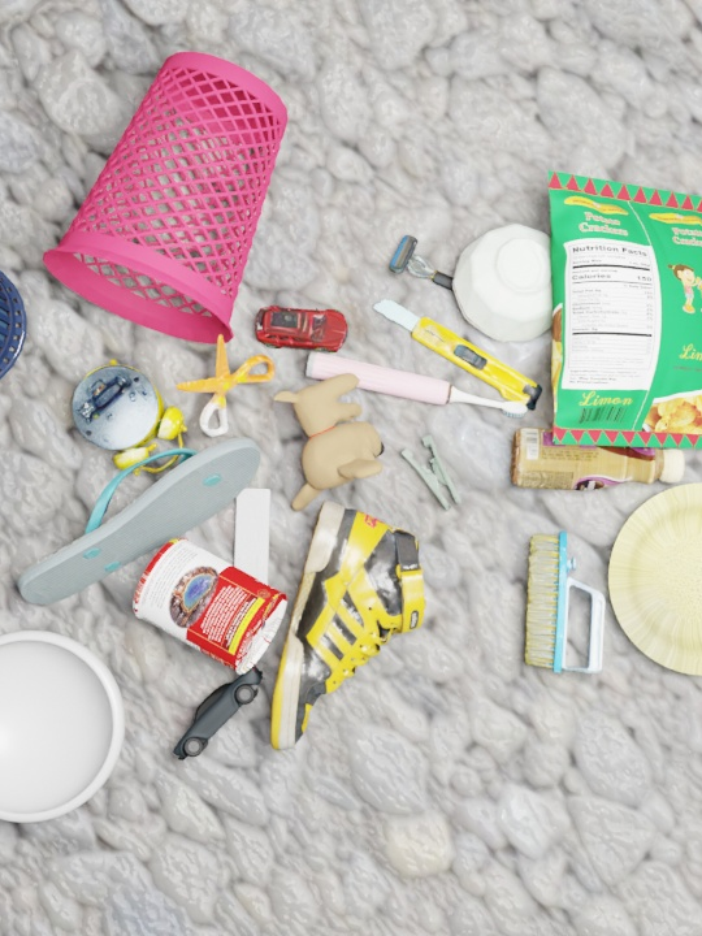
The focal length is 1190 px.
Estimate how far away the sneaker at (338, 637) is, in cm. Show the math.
Edge pixels: (350, 508), (284, 749)
Physical size across the view ≈ 23.8 cm
Size in the image = sqrt((350 - 284)^2 + (749 - 508)^2) = 250 px
Distance = focal length * physical size / size in the image = 1190 * 23.8 / 250 = 113.3 cm
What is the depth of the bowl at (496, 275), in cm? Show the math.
Edge pixels: (504, 225), (504, 341)
Physical size across the view ≈ 11.3 cm
Size in the image = 341 - 225 = 116 px
Distance = focal length * physical size / size in the image = 1190 * 11.3 / 116 = 115.9 cm
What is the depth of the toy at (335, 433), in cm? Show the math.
Edge pixels: (281, 391), (313, 500)
Physical size across the view ≈ 10.9 cm
Size in the image = sqrt((313 - 281)^2 + (500 - 391)^2) = 114 px
Distance = focal length * physical size / size in the image = 1190 * 10.9 / 114 = 113.8 cm
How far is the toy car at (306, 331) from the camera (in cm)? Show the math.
Edge pixels: (255, 324), (347, 331)
Physical size across the view ≈ 9.2 cm
Size in the image = sqrt((347 - 255)^2 + (331 - 324)^2) = 92 px
Distance = focal length * physical size / size in the image = 1190 * 9.2 / 92 = 119.0 cm
